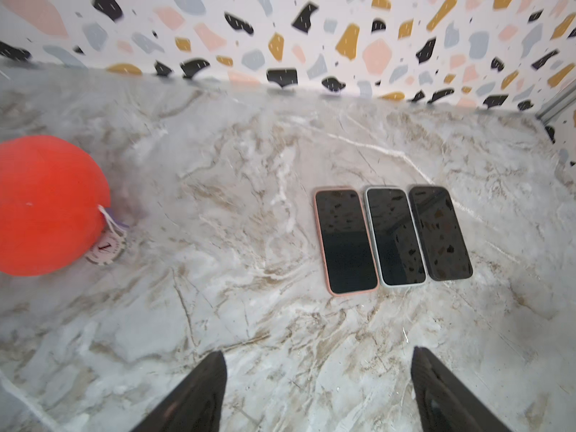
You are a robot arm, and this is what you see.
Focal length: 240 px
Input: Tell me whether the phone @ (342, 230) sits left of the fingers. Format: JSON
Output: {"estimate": false}
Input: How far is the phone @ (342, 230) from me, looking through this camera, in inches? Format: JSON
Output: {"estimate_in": 14}
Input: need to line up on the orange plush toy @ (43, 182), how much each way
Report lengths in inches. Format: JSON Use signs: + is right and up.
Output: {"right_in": -10, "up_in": 1}
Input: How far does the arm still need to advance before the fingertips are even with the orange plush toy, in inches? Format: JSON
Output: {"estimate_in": 6}
